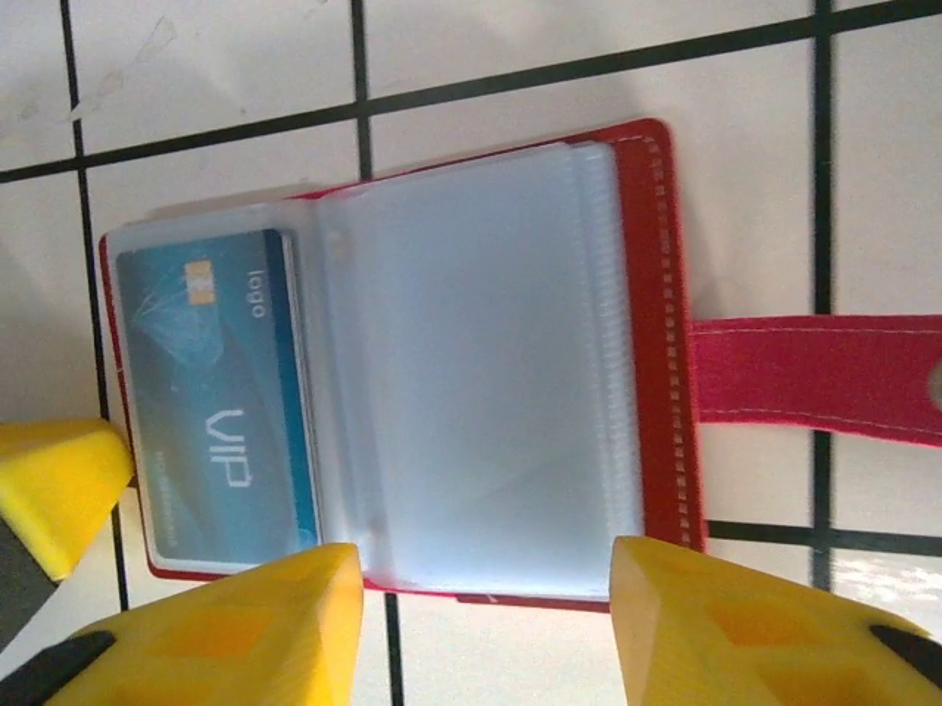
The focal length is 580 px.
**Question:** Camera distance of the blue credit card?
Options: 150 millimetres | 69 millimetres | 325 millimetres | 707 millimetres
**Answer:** 150 millimetres

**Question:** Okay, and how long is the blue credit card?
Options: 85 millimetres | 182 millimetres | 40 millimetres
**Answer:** 85 millimetres

